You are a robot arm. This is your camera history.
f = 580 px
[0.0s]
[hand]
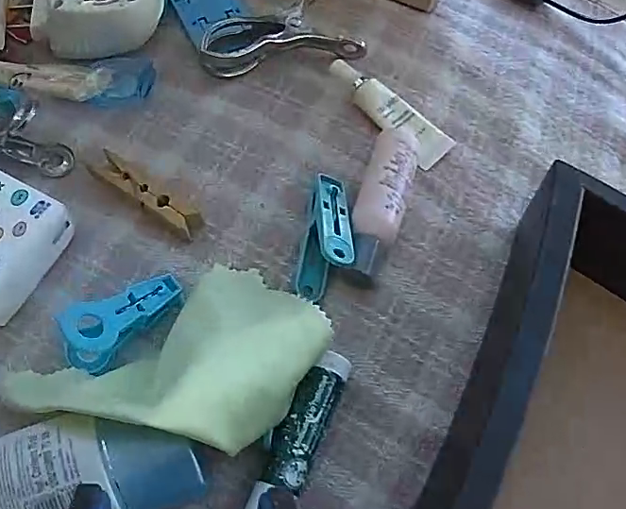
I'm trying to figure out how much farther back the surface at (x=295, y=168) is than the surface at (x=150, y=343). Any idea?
42 millimetres
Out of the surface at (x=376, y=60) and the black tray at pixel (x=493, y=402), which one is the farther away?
the surface at (x=376, y=60)
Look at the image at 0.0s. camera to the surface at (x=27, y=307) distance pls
216 millimetres
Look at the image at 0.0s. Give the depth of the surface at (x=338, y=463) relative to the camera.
195 millimetres
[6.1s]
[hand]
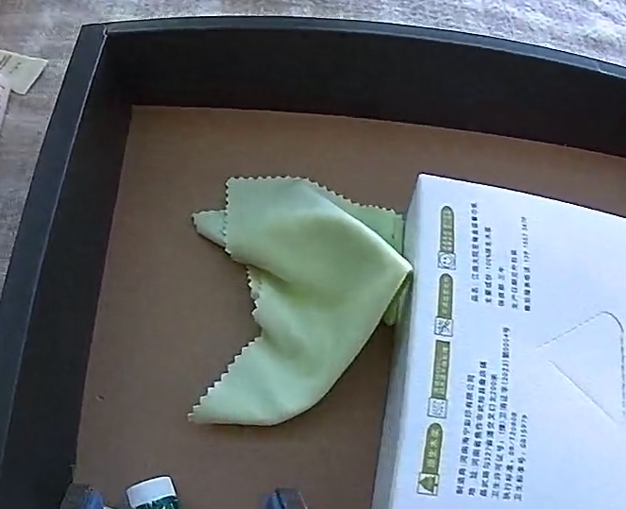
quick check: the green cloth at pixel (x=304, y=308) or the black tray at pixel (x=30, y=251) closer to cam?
the black tray
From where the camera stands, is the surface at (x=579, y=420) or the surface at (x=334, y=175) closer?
the surface at (x=579, y=420)
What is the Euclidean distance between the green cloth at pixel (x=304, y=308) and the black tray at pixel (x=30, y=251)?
94 millimetres
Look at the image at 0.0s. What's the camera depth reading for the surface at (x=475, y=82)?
287 millimetres
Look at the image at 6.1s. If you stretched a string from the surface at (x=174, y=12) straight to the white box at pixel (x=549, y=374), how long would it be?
248 millimetres
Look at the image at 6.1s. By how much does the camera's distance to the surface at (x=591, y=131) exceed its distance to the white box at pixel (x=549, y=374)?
76 millimetres
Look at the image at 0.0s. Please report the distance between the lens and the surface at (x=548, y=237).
190 millimetres
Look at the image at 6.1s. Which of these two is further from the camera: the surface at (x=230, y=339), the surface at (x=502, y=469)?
the surface at (x=230, y=339)
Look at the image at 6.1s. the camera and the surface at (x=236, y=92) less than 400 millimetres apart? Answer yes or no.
yes
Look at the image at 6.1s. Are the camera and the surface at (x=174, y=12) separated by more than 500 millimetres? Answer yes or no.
no
